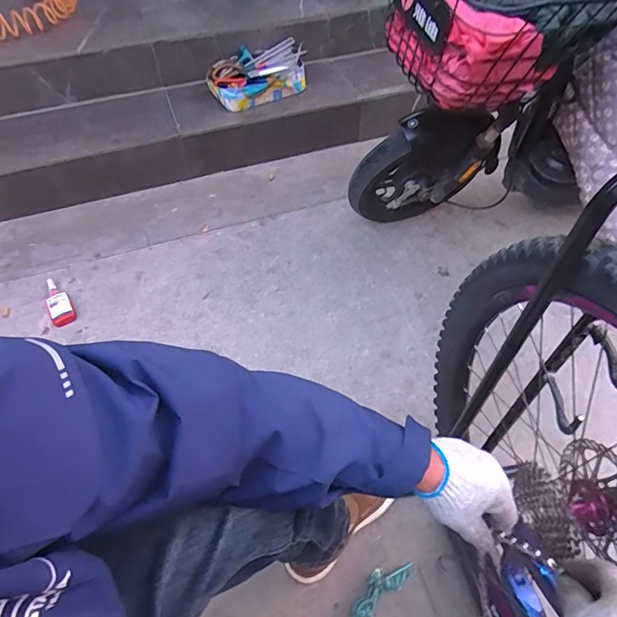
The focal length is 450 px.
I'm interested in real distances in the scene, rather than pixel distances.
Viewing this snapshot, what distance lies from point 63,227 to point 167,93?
53.0 centimetres

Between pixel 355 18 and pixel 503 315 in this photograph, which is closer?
pixel 503 315

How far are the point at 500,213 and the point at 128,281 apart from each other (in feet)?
3.419

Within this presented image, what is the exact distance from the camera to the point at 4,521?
212mm

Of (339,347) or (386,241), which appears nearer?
(339,347)

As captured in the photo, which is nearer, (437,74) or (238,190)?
(437,74)

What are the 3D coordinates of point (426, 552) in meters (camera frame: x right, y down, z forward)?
(0.215, 0.446, 0.817)

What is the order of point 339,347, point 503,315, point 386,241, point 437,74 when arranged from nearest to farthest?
point 503,315, point 437,74, point 339,347, point 386,241

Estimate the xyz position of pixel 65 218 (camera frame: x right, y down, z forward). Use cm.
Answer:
(-73.3, -27.3, 134.9)

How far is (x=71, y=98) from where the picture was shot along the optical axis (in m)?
1.427

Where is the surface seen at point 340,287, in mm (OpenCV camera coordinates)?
(84, -54, 1169)

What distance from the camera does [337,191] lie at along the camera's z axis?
134.3 centimetres

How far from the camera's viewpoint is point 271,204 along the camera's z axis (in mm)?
1335

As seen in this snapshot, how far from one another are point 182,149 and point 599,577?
1355mm

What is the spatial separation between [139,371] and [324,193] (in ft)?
3.739

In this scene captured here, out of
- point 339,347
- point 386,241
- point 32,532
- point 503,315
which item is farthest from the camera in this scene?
point 386,241

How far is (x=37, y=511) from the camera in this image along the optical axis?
22.4 cm

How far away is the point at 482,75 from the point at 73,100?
1307mm

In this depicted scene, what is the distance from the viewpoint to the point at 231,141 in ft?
4.541

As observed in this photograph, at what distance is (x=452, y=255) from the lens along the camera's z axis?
1202 millimetres

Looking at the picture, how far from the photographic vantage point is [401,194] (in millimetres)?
1117

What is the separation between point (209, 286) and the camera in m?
1.183

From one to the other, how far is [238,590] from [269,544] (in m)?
0.462
